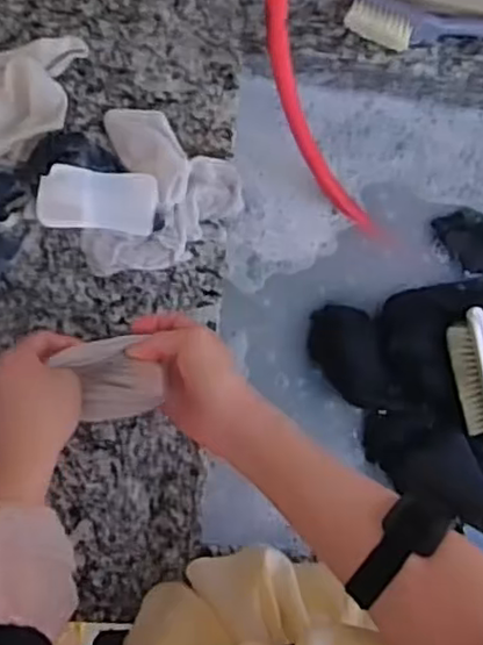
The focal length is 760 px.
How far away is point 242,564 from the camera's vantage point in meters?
0.59

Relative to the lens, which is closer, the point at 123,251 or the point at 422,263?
the point at 123,251

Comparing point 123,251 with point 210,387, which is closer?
point 210,387

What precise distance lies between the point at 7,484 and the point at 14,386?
0.08 meters

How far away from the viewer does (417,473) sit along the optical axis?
0.82 meters

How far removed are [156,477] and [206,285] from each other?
0.18m

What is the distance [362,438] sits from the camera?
2.709 feet

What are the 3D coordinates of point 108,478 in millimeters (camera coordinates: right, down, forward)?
(-117, 137, 667)

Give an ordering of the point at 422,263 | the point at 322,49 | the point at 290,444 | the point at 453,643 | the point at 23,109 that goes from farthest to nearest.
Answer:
the point at 422,263, the point at 322,49, the point at 23,109, the point at 290,444, the point at 453,643

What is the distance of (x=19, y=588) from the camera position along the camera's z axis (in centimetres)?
47.7

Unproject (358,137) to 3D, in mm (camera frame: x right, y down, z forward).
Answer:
(132, -207, 876)

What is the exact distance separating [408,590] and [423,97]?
61.5 cm

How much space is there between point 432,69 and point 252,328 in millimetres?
314

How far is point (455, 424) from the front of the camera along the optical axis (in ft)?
2.67

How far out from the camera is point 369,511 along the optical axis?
1.524ft

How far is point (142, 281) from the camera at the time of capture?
697 mm

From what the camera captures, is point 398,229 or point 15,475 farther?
point 398,229

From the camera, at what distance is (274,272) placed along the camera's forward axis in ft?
2.76

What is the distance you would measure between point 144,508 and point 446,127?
1.800 ft

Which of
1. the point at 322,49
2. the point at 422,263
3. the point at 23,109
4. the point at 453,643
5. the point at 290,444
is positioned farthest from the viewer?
the point at 422,263

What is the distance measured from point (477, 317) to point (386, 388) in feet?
0.41

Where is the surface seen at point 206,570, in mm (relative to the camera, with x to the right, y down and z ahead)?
(-29, 202, 609)

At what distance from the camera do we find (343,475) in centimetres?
48.1
